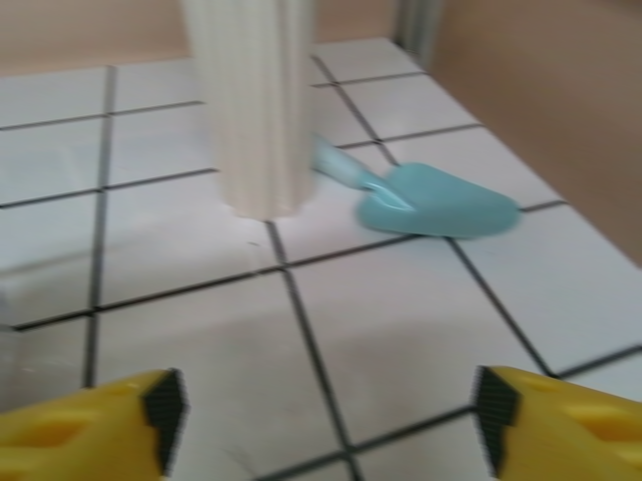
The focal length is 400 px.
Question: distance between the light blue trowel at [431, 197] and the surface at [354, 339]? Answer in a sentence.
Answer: Measured in 3D, the distance from the light blue trowel at [431, 197] to the surface at [354, 339] is 11cm.

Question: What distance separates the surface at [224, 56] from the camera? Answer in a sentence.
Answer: From the viewpoint of this photo, the surface at [224, 56] is 17cm away.

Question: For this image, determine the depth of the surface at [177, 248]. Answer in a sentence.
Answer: From the viewpoint of this photo, the surface at [177, 248] is 23cm away.

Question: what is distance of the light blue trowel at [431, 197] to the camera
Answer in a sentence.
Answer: The camera depth at the light blue trowel at [431, 197] is 25cm.

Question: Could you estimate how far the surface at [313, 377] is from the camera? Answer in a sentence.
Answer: The surface at [313, 377] has a depth from the camera of 18cm.

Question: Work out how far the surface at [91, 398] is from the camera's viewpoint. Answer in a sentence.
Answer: The camera is separated from the surface at [91, 398] by 8cm.

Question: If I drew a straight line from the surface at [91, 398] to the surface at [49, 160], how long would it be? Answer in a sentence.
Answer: The 3D distance between the surface at [91, 398] and the surface at [49, 160] comes to 27cm.

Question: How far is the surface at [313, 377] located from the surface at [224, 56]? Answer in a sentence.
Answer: The distance of the surface at [313, 377] from the surface at [224, 56] is about 15cm.

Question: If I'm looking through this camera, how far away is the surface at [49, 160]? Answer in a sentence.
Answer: The camera sees the surface at [49, 160] at a depth of 28cm.

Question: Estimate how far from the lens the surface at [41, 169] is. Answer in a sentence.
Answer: Relative to the camera, the surface at [41, 169] sits at a depth of 28cm.

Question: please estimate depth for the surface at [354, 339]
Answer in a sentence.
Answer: The estimated depth of the surface at [354, 339] from the camera is 19cm.

